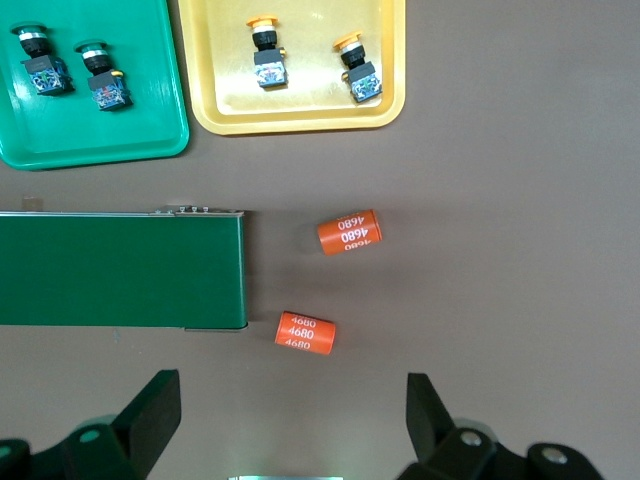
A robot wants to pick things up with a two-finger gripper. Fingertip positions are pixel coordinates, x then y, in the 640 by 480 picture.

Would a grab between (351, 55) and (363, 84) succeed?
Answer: No

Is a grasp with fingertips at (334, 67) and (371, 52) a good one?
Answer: Yes

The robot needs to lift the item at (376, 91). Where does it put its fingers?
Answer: [[338, 79], [377, 61]]

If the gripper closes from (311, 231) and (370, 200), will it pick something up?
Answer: No

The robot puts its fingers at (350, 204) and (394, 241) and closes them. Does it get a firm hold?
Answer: No

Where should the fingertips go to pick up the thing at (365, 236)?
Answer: [[342, 208], [354, 250]]

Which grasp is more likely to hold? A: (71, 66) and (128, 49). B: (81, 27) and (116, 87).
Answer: A

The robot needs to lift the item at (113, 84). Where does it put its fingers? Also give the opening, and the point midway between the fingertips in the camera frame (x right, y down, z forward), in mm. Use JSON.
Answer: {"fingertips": [[81, 89], [139, 66]], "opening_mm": 83, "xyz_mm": [-271, -209, 489]}

